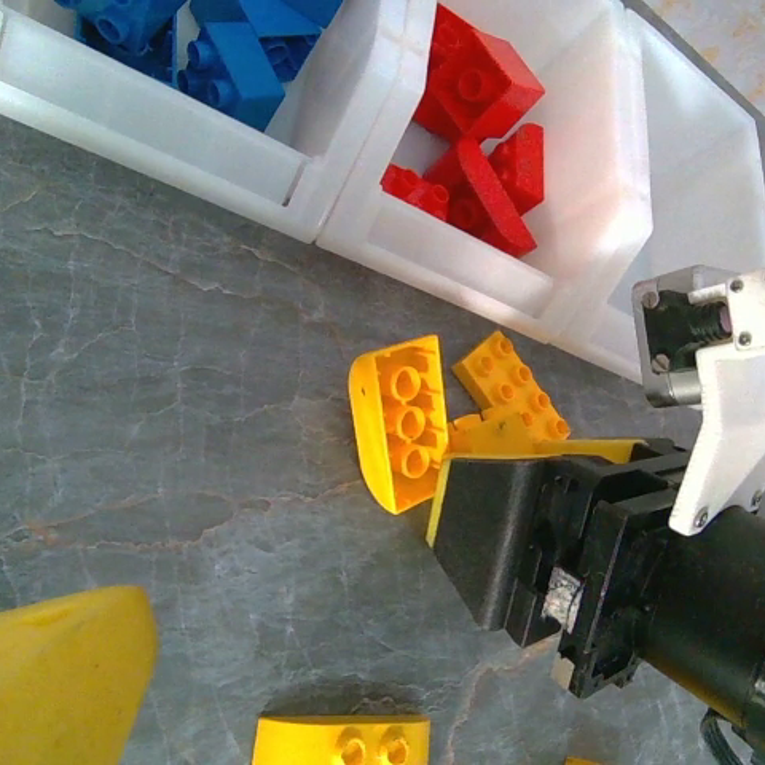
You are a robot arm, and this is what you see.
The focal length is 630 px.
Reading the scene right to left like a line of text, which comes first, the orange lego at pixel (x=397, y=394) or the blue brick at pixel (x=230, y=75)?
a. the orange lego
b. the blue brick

a

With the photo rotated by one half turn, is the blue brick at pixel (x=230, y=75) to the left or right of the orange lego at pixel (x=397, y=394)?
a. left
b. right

b

